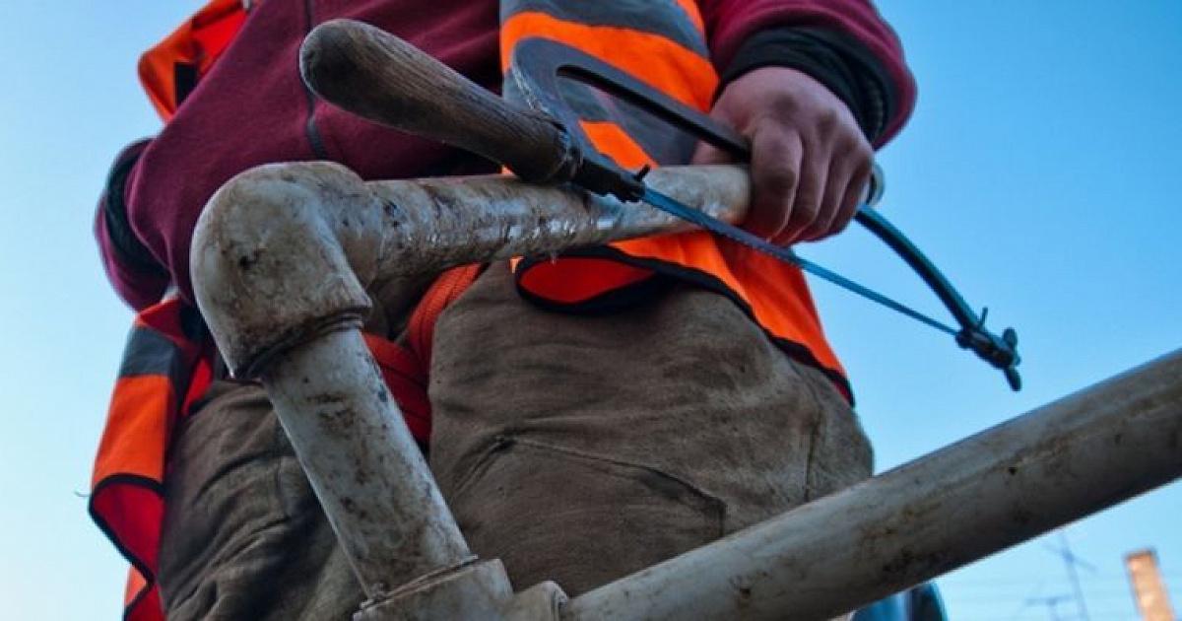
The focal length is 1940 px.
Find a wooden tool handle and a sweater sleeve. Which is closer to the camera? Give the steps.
Wooden tool handle: pixel (430, 100), depth ≈ 80.6 cm
Sweater sleeve: pixel (124, 241), depth ≈ 141.1 cm
Comparison: 80.6 < 141.1
Closer to the camera: wooden tool handle
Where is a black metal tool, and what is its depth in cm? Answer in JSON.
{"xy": [566, 150], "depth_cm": 89.9}
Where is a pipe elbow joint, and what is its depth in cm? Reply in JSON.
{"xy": [284, 259], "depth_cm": 76.0}
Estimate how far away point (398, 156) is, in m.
1.147
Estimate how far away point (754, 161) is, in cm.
111.5
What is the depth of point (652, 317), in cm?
105.0
